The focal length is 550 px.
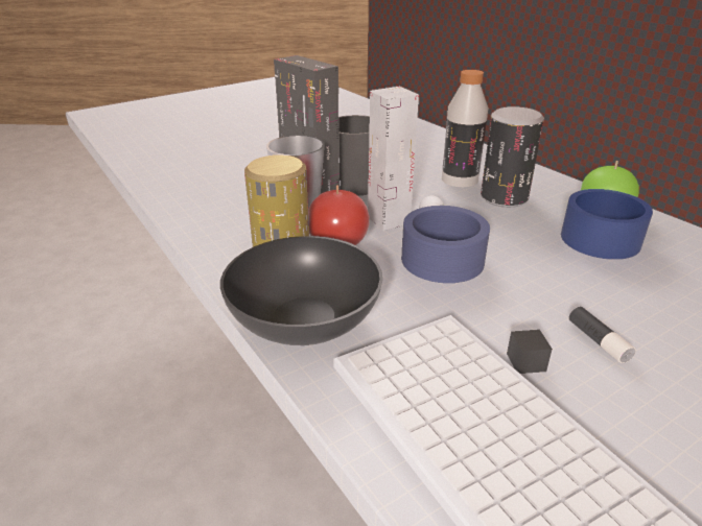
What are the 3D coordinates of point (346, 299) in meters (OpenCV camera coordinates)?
(-0.005, 0.037, 0.571)

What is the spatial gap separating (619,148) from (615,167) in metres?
0.340

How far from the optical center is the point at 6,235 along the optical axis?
6.559ft

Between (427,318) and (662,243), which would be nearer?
(427,318)

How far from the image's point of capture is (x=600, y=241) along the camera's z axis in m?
0.647

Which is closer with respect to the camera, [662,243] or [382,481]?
[382,481]

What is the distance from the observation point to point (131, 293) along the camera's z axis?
66.38 inches

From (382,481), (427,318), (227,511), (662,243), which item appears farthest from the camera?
(227,511)

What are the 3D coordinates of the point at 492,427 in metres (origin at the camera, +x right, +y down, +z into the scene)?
(0.106, 0.124, 0.420)

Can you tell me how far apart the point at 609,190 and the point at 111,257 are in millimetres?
1639

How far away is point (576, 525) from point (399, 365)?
17.6cm

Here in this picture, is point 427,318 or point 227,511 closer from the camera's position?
point 427,318

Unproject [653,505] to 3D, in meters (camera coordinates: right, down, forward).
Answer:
(0.196, 0.158, 0.366)

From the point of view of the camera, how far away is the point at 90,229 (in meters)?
2.039

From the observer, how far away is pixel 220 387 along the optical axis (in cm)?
135.0

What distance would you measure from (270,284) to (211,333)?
1.006m

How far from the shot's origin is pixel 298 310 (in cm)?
56.3

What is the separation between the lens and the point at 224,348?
4.838 feet

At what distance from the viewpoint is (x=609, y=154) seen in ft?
3.394

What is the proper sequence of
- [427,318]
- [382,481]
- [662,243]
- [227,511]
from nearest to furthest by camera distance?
[382,481], [427,318], [662,243], [227,511]

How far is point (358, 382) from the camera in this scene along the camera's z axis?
1.518 feet

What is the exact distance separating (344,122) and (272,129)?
27.1 centimetres

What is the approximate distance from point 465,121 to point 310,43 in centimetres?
220.1
